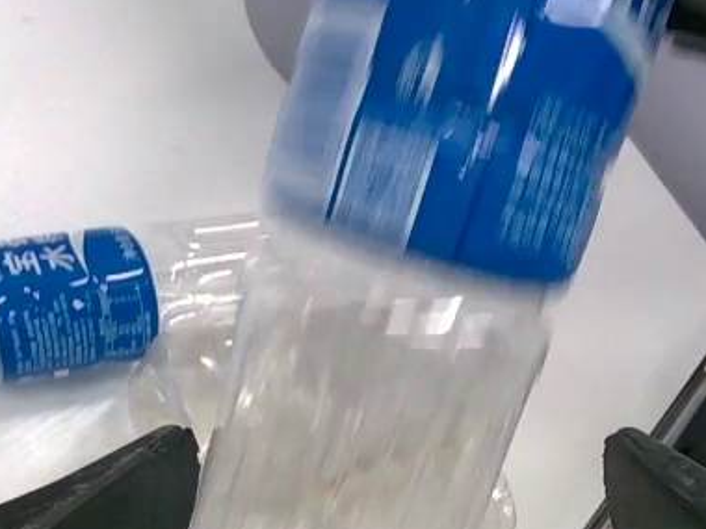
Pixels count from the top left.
Prompt: Someone wants to drag the larger bottle at (482, 38) to the small bottle at (60, 303). Do they drag it right or left in the picture?
Response: left

Prompt: To put the small bottle at (60, 303) at the larger bottle at (482, 38), which way in the frame must it move? Answer with up or down.
Response: up

Prompt: Would you say the small bottle at (60, 303) is farther from the viewer than the larger bottle at (482, 38), or closer to the viewer?
Response: farther

